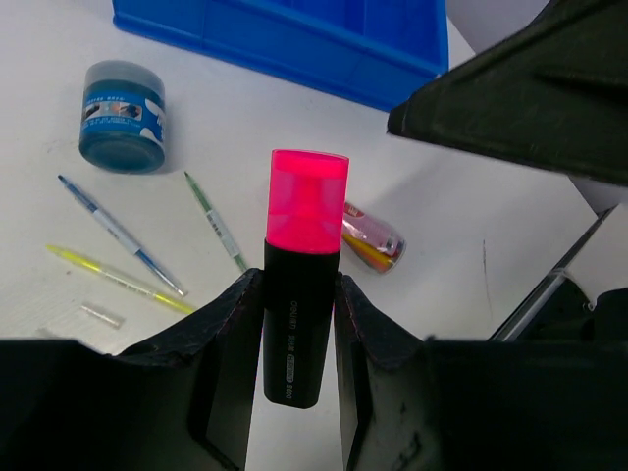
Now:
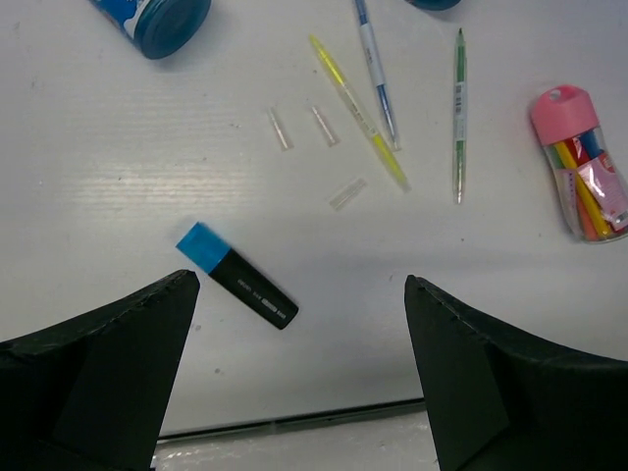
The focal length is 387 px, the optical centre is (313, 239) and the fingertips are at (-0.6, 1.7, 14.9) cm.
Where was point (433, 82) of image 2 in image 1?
[185, 223]
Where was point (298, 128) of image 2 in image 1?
[78, 329]
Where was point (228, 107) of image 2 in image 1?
out of view
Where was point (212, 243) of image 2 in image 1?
out of view
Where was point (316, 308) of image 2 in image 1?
out of view
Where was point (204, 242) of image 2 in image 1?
out of view
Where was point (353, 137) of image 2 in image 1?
[138, 308]
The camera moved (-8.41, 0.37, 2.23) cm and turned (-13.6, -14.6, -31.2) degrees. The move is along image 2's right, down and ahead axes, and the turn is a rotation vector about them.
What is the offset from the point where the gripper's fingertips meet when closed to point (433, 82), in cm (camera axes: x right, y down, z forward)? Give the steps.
Match in image 1: (185, 223)
Lens distortion: small
Without the rotation = (185, 223) rotated by (13.6, 14.6, 31.2) degrees = (331, 96)
Shift in x = 331 - 433 = -102 px
Pixels from centre = 331 - 313 = 18 px
Depth = (focal length * move right - pixels from centre * move ahead) / shift = (387 * (-8.41) - 18 * 2.23) / (-102) = (-3254.67 - 40.14) / (-102) = -3294.81 / (-102) = 32.3 cm
Right of the camera = (x - centre x) * depth / focal length = (433 - 313) * 32.3 / 387 = 10.0 cm
Down from the camera = (y - centre y) * depth / focal length = (82 - 239) * 32.3 / 387 = -13.1 cm
Offset = (right, down, depth) - fingertips = (10.0, -13.1, 32.3) - (-0.6, 1.7, 14.9) = (10.6, -14.8, 17.4) cm
Is that point where the fingertips would close? no
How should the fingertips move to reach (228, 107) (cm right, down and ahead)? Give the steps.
Match in image 1: out of view, so can't triangulate
Depth ~ 29.5 cm
Right of the camera = (x - centre x) * depth / focal length = (228 - 313) * 29.5 / 387 = -6.5 cm
Down from the camera = (y - centre y) * depth / focal length = (107 - 239) * 29.5 / 387 = -10.1 cm
Offset = (right, down, depth) - fingertips = (-6.5, -10.1, 29.5) - (-0.6, 1.7, 14.9) = (-5.9, -11.8, 14.6) cm
Is that point where the fingertips would close? no
